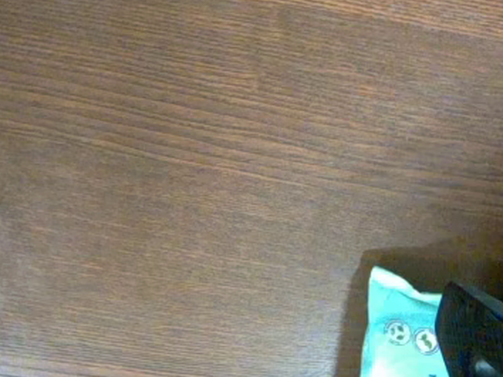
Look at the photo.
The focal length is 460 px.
- Camera distance of the pale teal pouch near (x=404, y=372) (inches)?
= 10.5
- Operator question: how far should I jog the arm left/right and up/down to center on the pale teal pouch near (x=404, y=372) (inches)? Count right and down as positive.
= 4.4, 6.4
